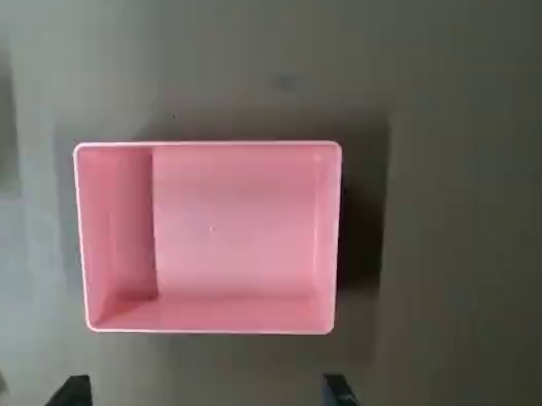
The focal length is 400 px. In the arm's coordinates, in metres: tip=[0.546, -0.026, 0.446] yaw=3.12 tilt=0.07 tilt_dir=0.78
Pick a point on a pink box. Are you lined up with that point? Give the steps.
Pink box: at (208, 237)
Going straight down, the gripper lands at: (241, 226)
Offset right in the image ≈ -0.049 m
Offset up in the image ≈ -0.016 m
Image right, in the arm's axes = (cos(yaw), sin(yaw)) = (cos(3.12), sin(3.12)) = (-1.000, 0.022)
Image up, in the arm's axes = (-sin(yaw), cos(yaw)) = (-0.022, -1.000)
Move = offset right · image right + offset up · image up = -0.049 · (-1.000, 0.022) + (-0.016) · (-0.022, -1.000) = (0.049, 0.015) m
Goal = tip + move = (0.546, -0.026) + (0.049, 0.015) = (0.595, -0.011) m
Distance to move = √(0.049² + 0.015²) = 0.051 m
Lined up (within 0.02 m)? 0.051 ≥ 0.02, so no
